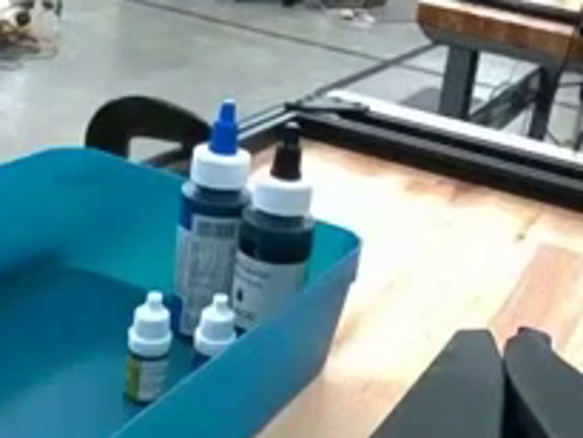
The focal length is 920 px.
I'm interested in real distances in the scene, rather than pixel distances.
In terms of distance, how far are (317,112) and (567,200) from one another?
0.786 ft

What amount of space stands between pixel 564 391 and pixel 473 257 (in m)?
0.551

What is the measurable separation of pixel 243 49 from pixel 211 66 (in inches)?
12.35

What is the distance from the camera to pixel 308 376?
0.442 meters

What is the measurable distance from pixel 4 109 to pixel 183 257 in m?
3.005

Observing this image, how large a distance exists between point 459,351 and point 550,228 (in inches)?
24.63

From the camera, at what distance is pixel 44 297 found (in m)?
0.498

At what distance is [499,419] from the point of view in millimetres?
79

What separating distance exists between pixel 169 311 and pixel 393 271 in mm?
189

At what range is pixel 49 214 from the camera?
1.698 feet

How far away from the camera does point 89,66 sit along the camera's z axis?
3.874 m

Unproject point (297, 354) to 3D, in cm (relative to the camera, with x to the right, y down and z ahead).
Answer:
(0.4, 6.0, 41.6)

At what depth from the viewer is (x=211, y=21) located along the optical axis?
471.6 cm

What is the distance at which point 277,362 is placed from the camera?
1.304 feet

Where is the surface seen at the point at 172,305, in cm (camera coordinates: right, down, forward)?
(-5.5, 4.2, 45.6)

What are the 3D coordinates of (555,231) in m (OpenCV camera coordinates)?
(0.204, 0.010, 0.688)

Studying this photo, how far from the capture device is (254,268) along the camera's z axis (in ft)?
1.401

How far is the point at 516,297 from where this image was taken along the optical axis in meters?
0.573
